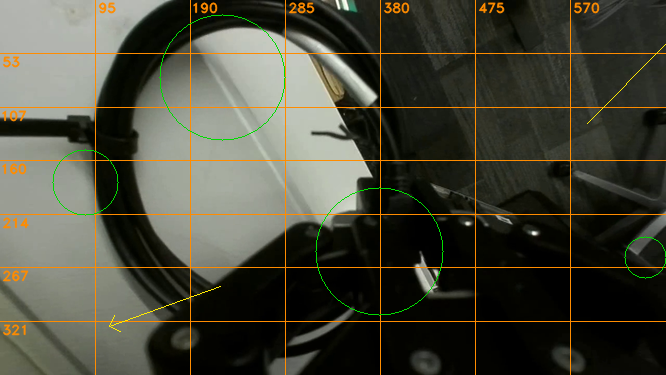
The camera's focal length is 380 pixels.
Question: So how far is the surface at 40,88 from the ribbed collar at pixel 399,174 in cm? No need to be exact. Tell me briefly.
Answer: Somewhere around 17 cm.

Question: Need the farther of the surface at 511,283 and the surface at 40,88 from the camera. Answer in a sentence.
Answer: The surface at 40,88 is deeper.

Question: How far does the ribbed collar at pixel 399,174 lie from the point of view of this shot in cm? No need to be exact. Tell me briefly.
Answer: About 15 cm.

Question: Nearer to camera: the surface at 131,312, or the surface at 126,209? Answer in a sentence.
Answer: The surface at 126,209 is nearer.

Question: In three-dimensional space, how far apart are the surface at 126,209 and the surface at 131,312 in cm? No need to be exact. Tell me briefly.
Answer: Looks like 7 cm.

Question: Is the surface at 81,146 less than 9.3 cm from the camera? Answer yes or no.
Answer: No.

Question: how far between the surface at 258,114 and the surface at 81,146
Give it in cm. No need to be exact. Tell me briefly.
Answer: Looks like 9 cm.

